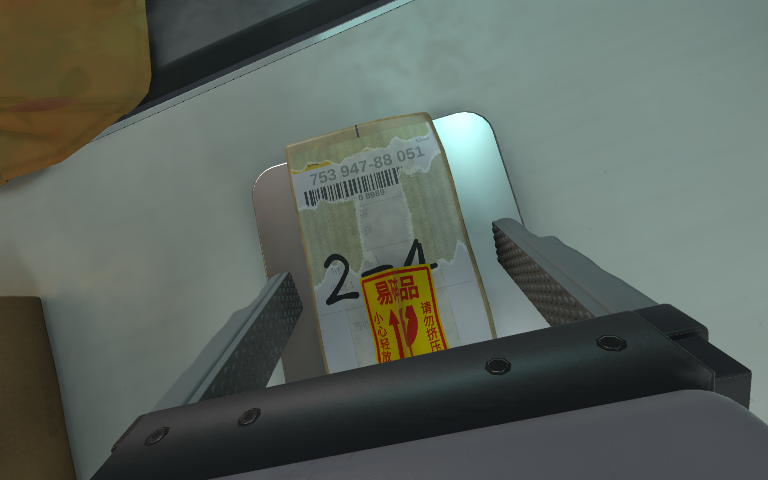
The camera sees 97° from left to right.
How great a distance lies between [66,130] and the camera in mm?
279

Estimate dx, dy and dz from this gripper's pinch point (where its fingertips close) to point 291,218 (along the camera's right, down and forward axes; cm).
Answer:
(-6.7, -2.9, 4.5)

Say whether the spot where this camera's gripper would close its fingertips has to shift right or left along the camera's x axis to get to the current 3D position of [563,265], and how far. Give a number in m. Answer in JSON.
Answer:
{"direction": "right", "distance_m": 0.055}

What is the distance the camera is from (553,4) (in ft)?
0.804

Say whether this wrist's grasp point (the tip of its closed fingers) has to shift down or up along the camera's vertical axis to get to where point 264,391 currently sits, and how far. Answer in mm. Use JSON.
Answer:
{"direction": "down", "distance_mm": 19}

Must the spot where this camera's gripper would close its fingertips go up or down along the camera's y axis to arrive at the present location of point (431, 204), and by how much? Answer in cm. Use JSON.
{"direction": "up", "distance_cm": 3.1}

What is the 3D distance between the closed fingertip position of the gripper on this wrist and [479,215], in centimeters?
6.8

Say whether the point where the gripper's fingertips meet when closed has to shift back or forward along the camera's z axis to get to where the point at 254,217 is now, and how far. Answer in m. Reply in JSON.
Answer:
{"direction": "forward", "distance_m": 0.068}

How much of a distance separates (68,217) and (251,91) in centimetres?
18.0

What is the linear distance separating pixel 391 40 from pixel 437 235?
181mm

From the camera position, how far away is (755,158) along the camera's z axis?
0.699ft

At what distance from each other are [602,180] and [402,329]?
176mm

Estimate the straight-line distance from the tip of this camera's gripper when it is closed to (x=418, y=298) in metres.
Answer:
0.038

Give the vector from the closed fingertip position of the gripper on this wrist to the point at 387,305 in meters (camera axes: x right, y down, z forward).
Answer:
(-0.003, 0.014, -0.036)

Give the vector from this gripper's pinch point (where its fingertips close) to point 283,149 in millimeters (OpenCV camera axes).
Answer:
(-81, -83, 73)

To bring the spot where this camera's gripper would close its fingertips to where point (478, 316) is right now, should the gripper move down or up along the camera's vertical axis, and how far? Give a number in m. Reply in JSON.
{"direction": "down", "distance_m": 0.019}

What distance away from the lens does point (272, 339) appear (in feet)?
0.489

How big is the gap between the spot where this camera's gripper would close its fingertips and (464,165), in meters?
0.085

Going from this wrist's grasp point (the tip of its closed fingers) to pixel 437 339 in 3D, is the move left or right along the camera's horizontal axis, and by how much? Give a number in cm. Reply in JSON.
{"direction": "right", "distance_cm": 1.8}

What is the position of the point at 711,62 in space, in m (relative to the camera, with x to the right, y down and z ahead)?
(0.216, -0.117, 0.225)
